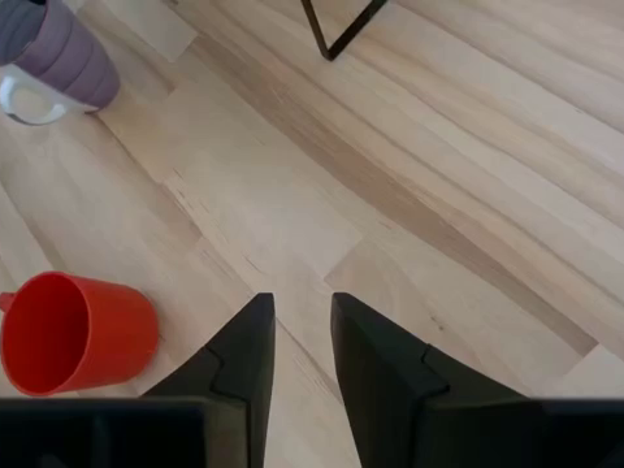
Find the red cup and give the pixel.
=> [70, 330]
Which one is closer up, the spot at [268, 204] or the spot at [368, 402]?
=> spot at [368, 402]
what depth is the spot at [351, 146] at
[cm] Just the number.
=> 34.8
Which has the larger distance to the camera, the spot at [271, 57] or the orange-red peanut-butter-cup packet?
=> Can't see any orange-red peanut-butter-cup packet.
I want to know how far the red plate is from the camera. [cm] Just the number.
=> Not in this picture.
